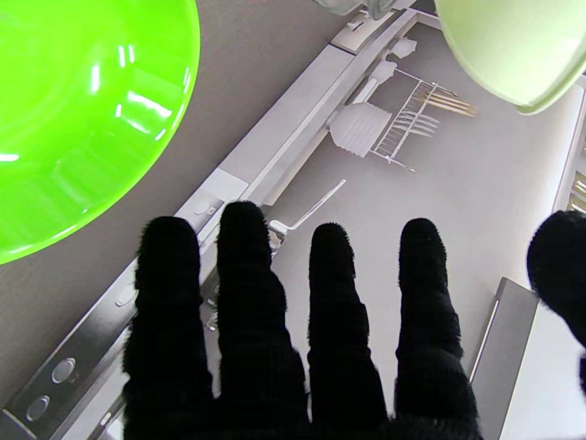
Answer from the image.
1. What distance is the surface at (282, 269) from the camera at (centimeters)? Leave out the unit.
44.9
2. Which sits closer to the camera, the bowl at (36, 122) or the surface at (334, 96), in this frame?
bowl at (36, 122)
3. What's the length of the vector from the bowl at (36, 122) to the surface at (114, 168) (centimeters)? Leave out the unit.
4.6
4. Along the viewing direction, how far away is the surface at (145, 129) (centimeters)? Leave out the unit.
23.1
5. Which lies at the greater depth: the surface at (516, 250) or the surface at (114, 168)?
surface at (516, 250)
6. Which is farther from the spot the photo was taken from, the surface at (8, 134) or the surface at (353, 187)?
surface at (353, 187)
